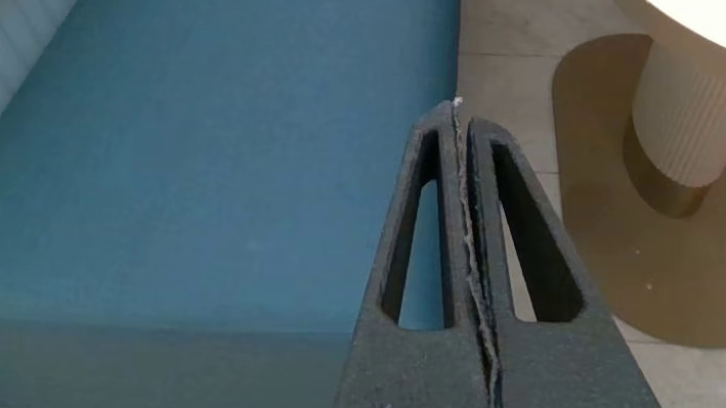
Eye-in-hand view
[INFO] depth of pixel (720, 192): 47 in.
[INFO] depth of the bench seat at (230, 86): 30 in.
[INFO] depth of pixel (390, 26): 32 in.
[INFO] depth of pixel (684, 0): 14 in.
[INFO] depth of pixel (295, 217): 25 in.
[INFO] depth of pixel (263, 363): 25 in.
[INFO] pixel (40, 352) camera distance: 27 in.
